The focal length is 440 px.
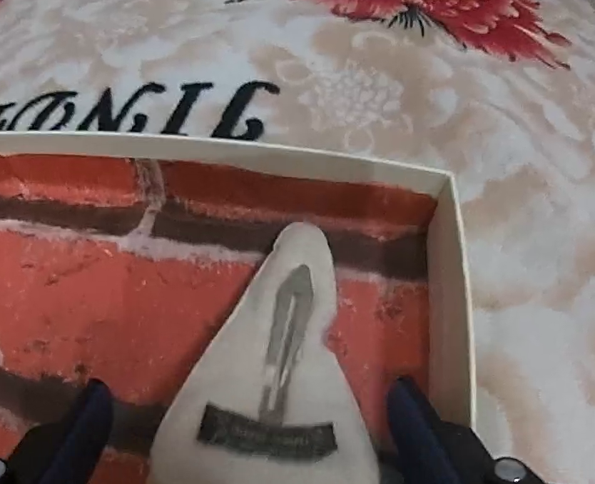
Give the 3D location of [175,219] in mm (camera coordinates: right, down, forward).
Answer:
(-50, -10, 177)

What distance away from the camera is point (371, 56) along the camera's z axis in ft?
0.812

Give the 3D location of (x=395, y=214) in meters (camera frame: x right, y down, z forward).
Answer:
(0.039, -0.011, 0.172)

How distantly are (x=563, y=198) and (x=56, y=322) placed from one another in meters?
0.225

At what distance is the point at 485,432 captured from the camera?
126 millimetres

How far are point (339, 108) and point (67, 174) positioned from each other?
0.460ft

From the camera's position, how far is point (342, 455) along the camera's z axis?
89 millimetres

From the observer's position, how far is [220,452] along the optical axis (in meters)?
0.086

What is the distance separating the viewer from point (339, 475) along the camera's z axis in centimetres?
8.5

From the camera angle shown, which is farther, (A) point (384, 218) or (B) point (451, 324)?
(A) point (384, 218)

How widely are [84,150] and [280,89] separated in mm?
113

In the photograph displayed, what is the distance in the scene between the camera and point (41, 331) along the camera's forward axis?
14.3 cm

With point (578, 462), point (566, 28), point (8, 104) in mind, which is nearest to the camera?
point (578, 462)

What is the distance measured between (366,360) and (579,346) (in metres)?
0.086

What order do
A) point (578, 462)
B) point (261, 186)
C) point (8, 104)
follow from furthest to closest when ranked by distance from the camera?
1. point (8, 104)
2. point (261, 186)
3. point (578, 462)

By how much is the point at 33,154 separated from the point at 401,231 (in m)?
0.165

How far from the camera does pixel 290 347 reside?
0.118 m

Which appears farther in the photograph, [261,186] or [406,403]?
[261,186]

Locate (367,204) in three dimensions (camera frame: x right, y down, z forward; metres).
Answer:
(0.027, -0.015, 0.171)

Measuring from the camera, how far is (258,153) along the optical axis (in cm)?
16.2

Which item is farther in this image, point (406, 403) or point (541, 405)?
point (541, 405)

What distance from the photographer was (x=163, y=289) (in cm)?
15.8

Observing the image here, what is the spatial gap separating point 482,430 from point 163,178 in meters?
0.155
